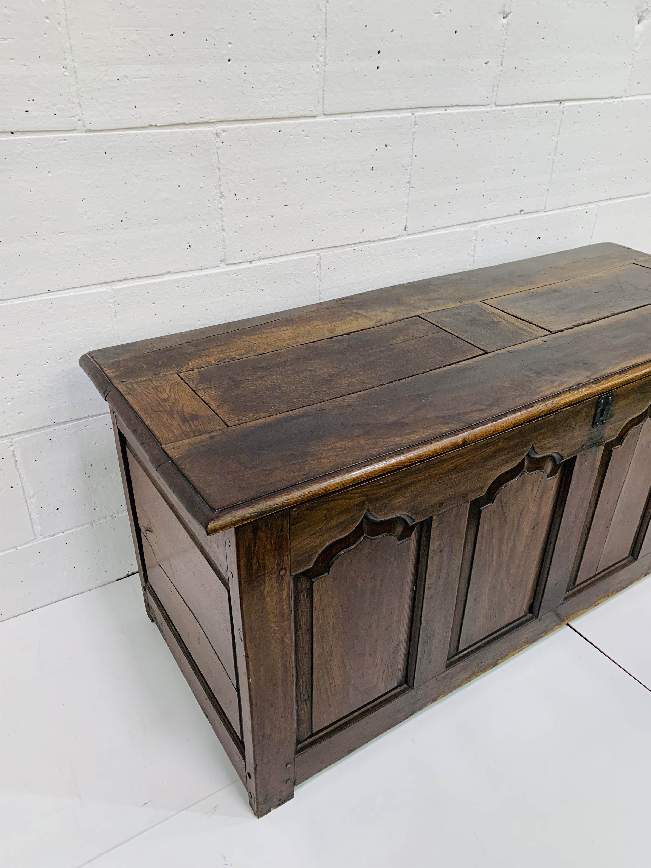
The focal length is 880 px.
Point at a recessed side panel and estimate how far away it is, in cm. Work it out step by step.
Pixel: (185, 565)
Opposite edges: (127, 452), (233, 683)
Apparent size = √((233 - 127)² + (683 - 452)²) = 254 px
Physical size ≈ 47.8 cm
Depth = focal length · physical size / apparent size = 880 · 47.8 / 254 = 165.6 cm
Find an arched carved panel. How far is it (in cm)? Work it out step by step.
Pixel: (355, 620)
Opposite edges: (303, 740), (388, 520)
Apparent size = √((388 - 303)² + (740 - 520)²) = 236 px
Physical size ≈ 42.3 cm
Depth = focal length · physical size / apparent size = 880 · 42.3 / 236 = 157.7 cm
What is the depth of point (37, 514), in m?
2.003
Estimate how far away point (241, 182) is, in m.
1.856
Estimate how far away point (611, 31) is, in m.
2.187
